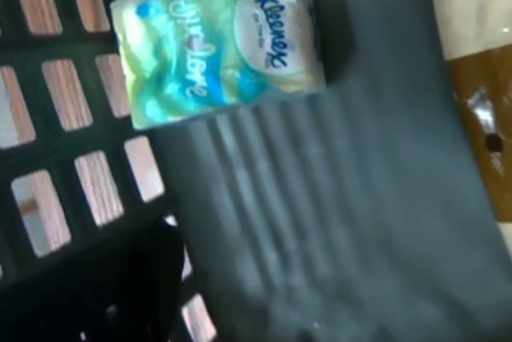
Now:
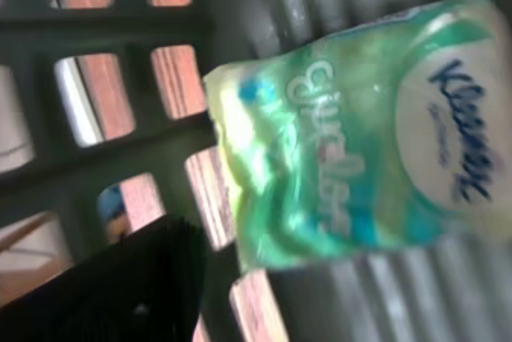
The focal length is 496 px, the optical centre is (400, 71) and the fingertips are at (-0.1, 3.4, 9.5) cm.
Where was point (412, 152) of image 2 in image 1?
[243, 41]
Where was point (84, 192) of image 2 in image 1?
[31, 62]
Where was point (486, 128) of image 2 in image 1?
[285, 26]
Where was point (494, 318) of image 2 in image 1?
[301, 166]
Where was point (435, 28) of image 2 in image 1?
out of view
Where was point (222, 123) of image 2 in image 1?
[123, 32]
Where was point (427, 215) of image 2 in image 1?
[252, 78]
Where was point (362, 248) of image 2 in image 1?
[213, 105]
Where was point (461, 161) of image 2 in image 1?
[270, 45]
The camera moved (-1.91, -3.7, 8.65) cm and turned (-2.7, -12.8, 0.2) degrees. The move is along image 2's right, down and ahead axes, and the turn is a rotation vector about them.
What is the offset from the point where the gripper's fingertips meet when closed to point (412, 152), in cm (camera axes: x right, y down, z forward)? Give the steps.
Same point in image 1: (243, 41)
Lens distortion: small
Without the rotation = (243, 41) rotated by (2.7, 12.8, -0.2) degrees = (358, 20)
Parallax in y = 20 − 152 = -132 px
Pixels from centre = 20 − 71 = -51 px
Depth = (focal length × move down − pixels from centre × move ahead) / parallax = (496 × (-3.7) − (-51) × 8.65) / (-132) = (-1835.2 − (-441.15)) / (-132) = -1394.05 / (-132) = 10.6 cm
Right of the camera = (x − centre x) × depth / focal length = (412 − 400) × 10.6 / 496 = 0.3 cm
Down from the camera = (y − centre y) × depth / focal length = (152 − 71) × 10.6 / 496 = 1.7 cm
Offset = (right, down, depth) − fingertips = (0.3, 1.7, 10.6) − (-0.1, 3.4, 9.5) = (0.4, -1.7, 1.1) cm
Between the fingers? no
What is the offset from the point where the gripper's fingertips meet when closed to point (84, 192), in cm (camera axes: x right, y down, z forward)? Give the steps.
Same point in image 1: (31, 62)
Lens distortion: small
Without the rotation = (31, 62) rotated by (2.7, 12.8, -0.2) degrees = (180, 42)
Parallax in y = 42 − 192 = -150 px
Pixels from centre = 42 − 71 = -29 px
Depth = (focal length × move down − pixels from centre × move ahead) / parallax = (496 × (-3.7) − (-29) × 8.65) / (-150) = (-1835.2 − (-250.85)) / (-150) = -1584.35 / (-150) = 10.6 cm
Right of the camera = (x − centre x) × depth / focal length = (84 − 400) × 10.6 / 496 = -6.8 cm
Down from the camera = (y − centre y) × depth / focal length = (192 − 71) × 10.6 / 496 = 2.6 cm
Offset = (right, down, depth) − fingertips = (-6.8, 2.6, 10.6) − (-0.1, 3.4, 9.5) = (-6.7, -0.8, 1.1) cm
Between the fingers? no
